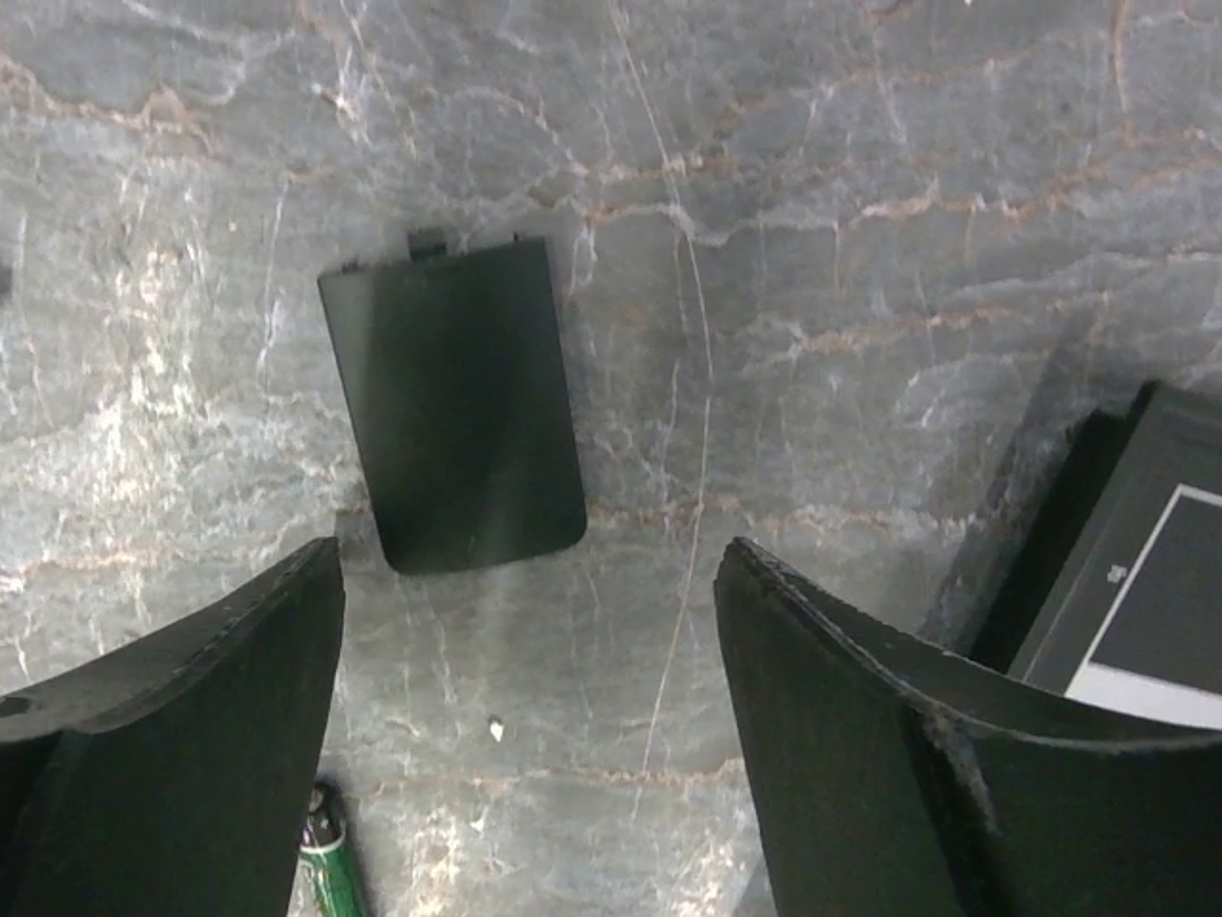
(1) Is the black cover near (443, 325)'s width under 3 inches? Answer yes or no.
Solution: Yes.
(2) What is the longest measurement of the black cover near (443, 325)?
Solution: 2.3 inches.
(3) Say the depth of the black cover near (443, 325).
Solution: 5.5 inches.
